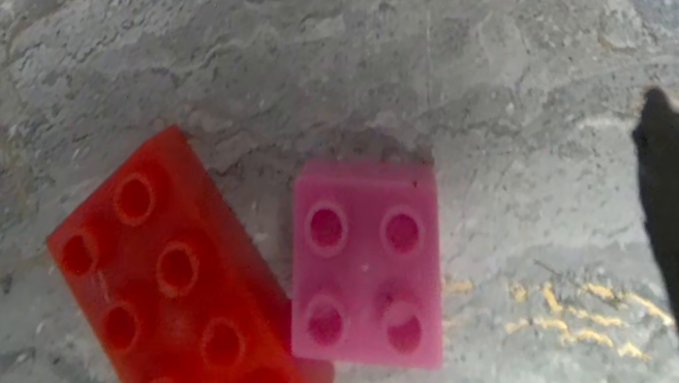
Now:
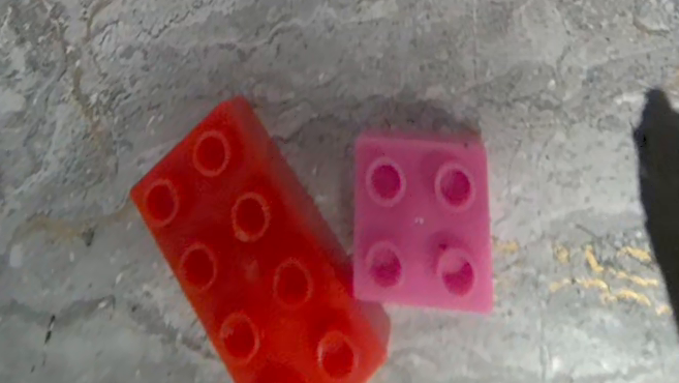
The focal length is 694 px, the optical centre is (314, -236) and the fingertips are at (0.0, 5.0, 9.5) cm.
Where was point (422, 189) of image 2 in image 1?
[367, 234]
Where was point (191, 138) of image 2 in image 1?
[114, 179]
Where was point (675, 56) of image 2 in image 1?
[642, 76]
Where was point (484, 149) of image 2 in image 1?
[436, 181]
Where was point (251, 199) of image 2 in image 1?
[178, 249]
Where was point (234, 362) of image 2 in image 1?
out of view
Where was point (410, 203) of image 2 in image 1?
[353, 251]
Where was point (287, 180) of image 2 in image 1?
[222, 222]
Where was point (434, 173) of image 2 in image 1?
[379, 217]
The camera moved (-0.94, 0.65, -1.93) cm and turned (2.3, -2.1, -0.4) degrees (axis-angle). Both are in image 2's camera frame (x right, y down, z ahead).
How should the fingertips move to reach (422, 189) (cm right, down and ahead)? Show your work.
In image 1: (367, 234)
Lens distortion: small
Without the rotation = (367, 234) rotated by (-2.3, 2.1, 0.4) degrees = (391, 278)
Shift in y = 278 - 189 = 89 px
Pixels from centre = 278 - (-236) = 514 px
Depth = (focal length * move down - pixels from centre * move ahead) / shift = (694 * 0.65 - 514 * (-1.93)) / 89 = (451.1 - (-992.02)) / 89 = 1443.12 / 89 = 16.2 cm
Right of the camera ~ 2.5 cm
Down from the camera ~ 9.3 cm
From the fingertips = (right, down, depth) - fingertips = (2.5, 9.3, 16.2) - (0.0, 5.0, 9.5) = (2.5, 4.3, 6.7) cm
Would the fingertips close on that exact spot? no
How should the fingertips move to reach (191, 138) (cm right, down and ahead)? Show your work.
In image 1: (114, 179)
Lens distortion: small
Without the rotation = (114, 179) rotated by (-2.3, 2.1, 0.4) degrees = (134, 212)
Shift in y = 212 - 138 = 74 px
Pixels from centre = 212 - (-236) = 448 px
Depth = (focal length * move down - pixels from centre * move ahead) / shift = (694 * 0.65 - 448 * (-1.93)) / 74 = (451.1 - (-864.64)) / 74 = 1315.74 / 74 = 17.8 cm
Right of the camera ~ -3.2 cm
Down from the camera ~ 9.0 cm
From the fingertips = (right, down, depth) - fingertips = (-3.2, 9.0, 17.8) - (0.0, 5.0, 9.5) = (-3.2, 4.0, 8.3) cm
Would the fingertips close on that exact spot? no
